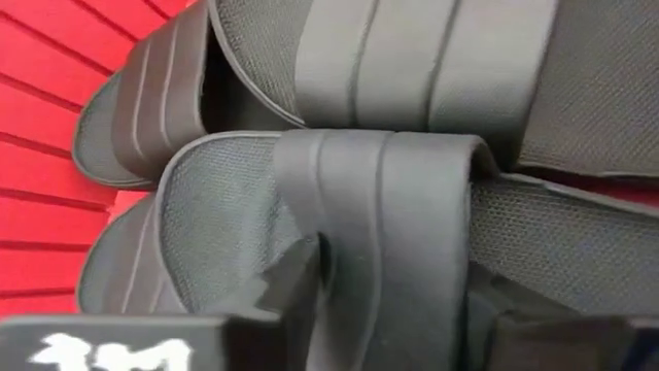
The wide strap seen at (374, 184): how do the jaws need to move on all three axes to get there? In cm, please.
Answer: 0.0 centimetres to the right, 2.7 centimetres up, 1.8 centimetres back
